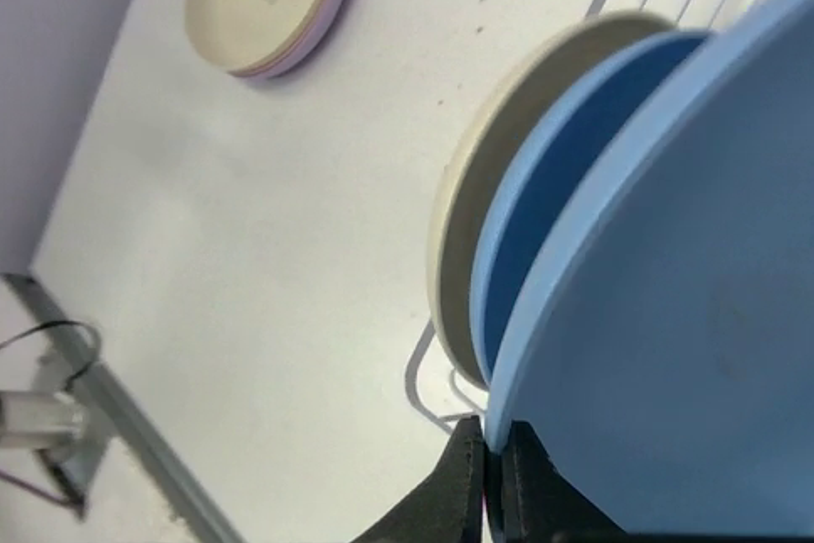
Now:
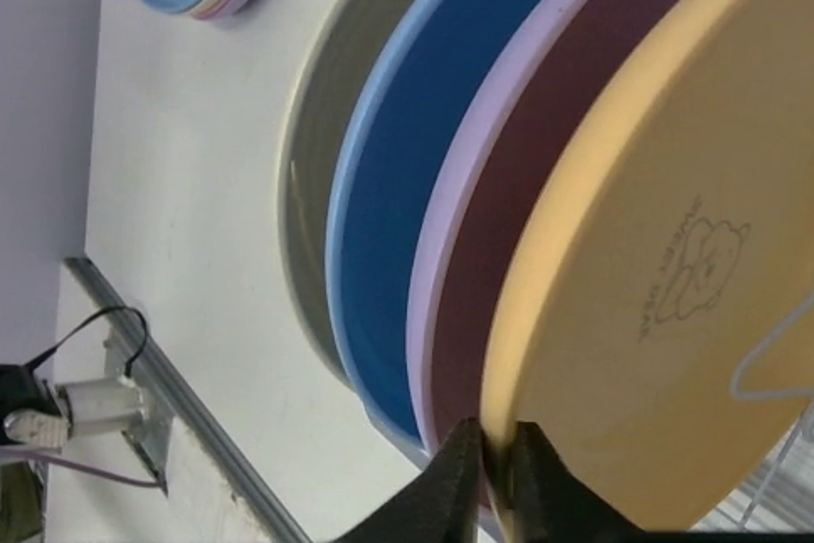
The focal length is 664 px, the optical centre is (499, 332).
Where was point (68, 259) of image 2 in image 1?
[5, 275]
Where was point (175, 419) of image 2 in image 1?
[115, 439]
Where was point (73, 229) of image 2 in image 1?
[18, 247]
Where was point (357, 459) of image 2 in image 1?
[329, 476]
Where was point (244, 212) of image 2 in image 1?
[243, 246]
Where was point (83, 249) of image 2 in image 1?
[28, 267]
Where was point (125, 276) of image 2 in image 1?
[80, 295]
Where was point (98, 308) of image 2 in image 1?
[39, 322]
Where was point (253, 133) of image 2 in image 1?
[267, 178]
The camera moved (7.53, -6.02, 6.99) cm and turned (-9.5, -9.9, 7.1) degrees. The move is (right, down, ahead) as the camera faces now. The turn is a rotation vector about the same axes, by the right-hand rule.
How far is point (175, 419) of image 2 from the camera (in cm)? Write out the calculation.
In image 1: (115, 439)
Lens distortion: small
With the camera's turn undone = (115, 439) rotated by (9.5, 9.9, -7.1) degrees = (268, 360)
Disparity in x = 268 - 175 = 93 px
Pixels from centre = 268 - 499 = -231 px
Depth = (focal length · move right - pixels from centre · move ahead) / disparity = (664 · 7.53 - (-231) · 6.99) / 93 = (4999.92 - (-1614.69)) / 93 = 6614.61 / 93 = 71.1 cm
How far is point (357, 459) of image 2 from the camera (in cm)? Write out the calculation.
In image 1: (329, 476)
Lens distortion: small
With the camera's turn undone = (329, 476) rotated by (9.5, 9.9, -7.1) degrees = (461, 373)
Disparity in x = 461 - 357 = 104 px
Pixels from centre = 461 - 499 = -38 px
Depth = (focal length · move right - pixels from centre · move ahead) / disparity = (664 · 7.53 - (-38) · 6.99) / 104 = (4999.92 - (-265.62)) / 104 = 5265.54 / 104 = 50.6 cm
